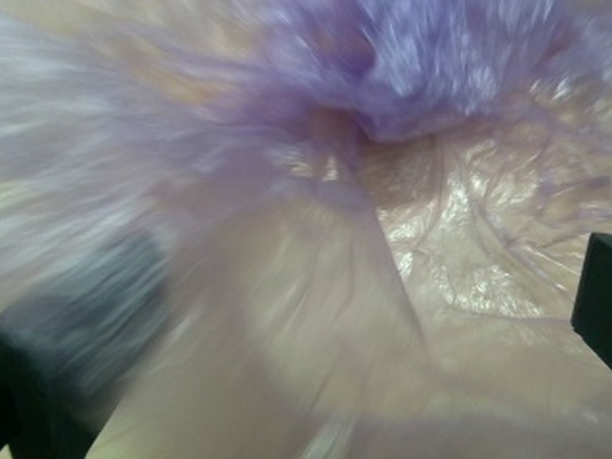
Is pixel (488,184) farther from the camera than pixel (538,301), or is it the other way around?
Pixel (488,184) is the more distant one.
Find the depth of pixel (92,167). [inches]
Roughly 6.3 inches.
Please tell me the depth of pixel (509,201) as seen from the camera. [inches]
I'd estimate 6.2 inches.
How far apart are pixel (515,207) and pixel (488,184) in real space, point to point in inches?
Looks like 0.5 inches.
